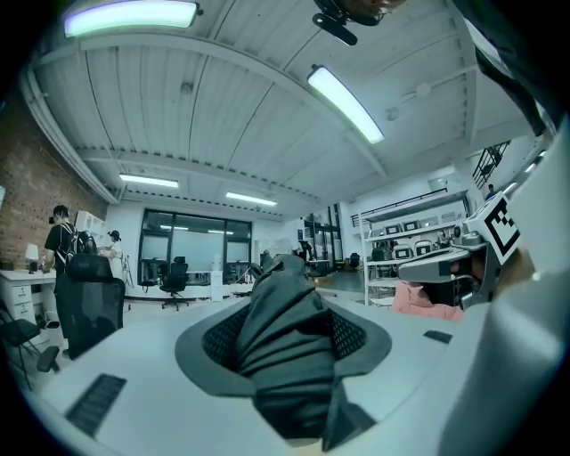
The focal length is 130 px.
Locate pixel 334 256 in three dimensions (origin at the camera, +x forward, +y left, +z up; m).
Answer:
(7.329, -2.757, -1.480)

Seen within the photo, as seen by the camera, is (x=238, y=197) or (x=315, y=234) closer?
(x=238, y=197)

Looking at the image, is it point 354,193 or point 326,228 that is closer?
point 354,193

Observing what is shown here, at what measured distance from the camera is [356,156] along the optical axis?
220.1 centimetres

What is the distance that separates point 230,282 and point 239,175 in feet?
11.232

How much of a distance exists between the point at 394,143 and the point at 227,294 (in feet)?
17.940

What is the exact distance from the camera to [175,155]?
183.7cm

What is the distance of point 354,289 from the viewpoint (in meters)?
3.414

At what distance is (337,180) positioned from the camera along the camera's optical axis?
3076mm

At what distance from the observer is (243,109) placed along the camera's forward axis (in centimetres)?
131.6

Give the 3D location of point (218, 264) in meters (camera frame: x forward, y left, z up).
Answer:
(3.632, 1.946, -0.993)

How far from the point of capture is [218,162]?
7.362 feet

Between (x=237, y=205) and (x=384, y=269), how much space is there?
503.7 centimetres

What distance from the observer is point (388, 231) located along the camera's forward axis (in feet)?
6.949

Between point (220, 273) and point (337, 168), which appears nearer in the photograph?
point (337, 168)

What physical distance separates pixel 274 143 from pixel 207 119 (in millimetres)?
1052

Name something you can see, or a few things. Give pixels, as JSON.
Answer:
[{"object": "umbrella", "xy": [282, 308]}]

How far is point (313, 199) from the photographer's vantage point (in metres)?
3.914
